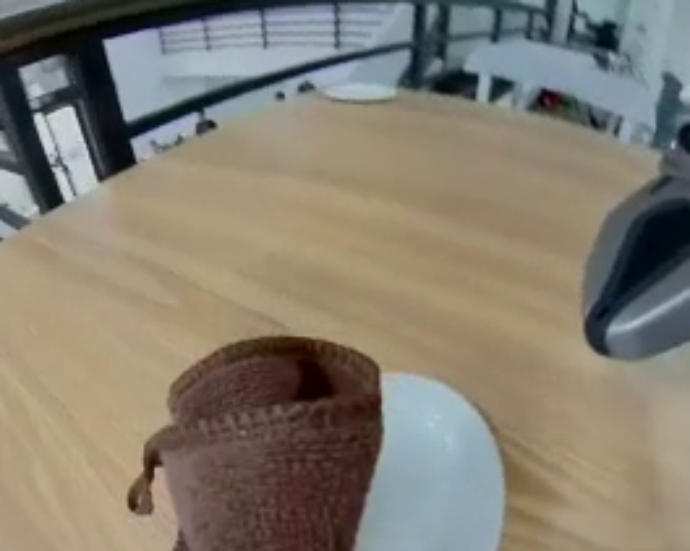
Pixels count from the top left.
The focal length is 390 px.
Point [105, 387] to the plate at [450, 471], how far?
22.2 centimeters.
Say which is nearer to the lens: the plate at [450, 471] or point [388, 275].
The plate at [450, 471].
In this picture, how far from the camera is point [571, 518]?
17.5 centimeters.
